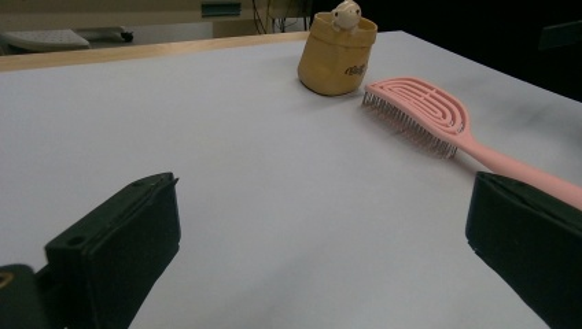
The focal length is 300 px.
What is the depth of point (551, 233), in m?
0.062
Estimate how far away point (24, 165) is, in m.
0.204
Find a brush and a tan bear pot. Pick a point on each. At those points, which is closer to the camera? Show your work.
Brush: at (423, 111), depth: about 29.1 cm
Tan bear pot: at (332, 67), depth: about 33.2 cm
Depths: 29.1 < 33.2
Closer to the camera: brush
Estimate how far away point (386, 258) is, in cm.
19.1
